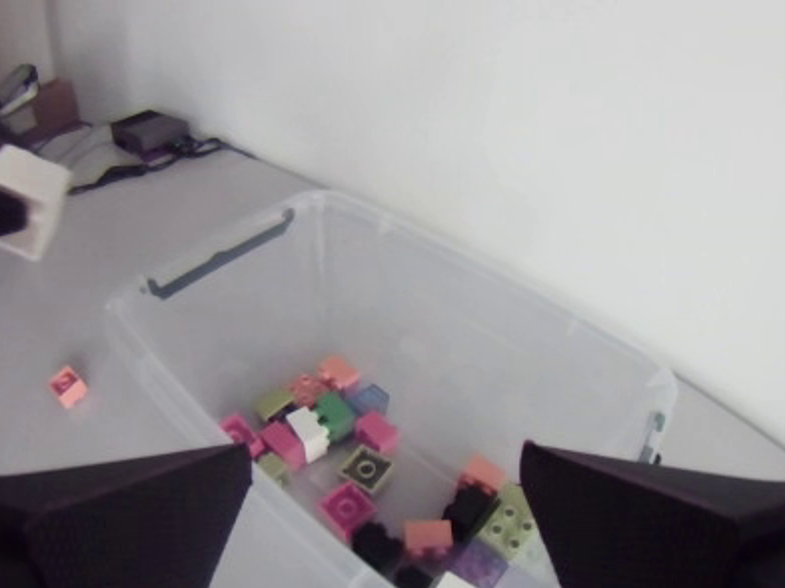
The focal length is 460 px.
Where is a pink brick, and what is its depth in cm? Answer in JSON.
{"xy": [282, 443], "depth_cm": 33.4}
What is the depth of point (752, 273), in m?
0.347
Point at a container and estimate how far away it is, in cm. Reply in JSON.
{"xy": [322, 279], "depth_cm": 36.0}
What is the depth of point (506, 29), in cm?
38.8
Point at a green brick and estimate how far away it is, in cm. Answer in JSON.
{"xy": [336, 413], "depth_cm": 35.8}
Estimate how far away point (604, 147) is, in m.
0.398
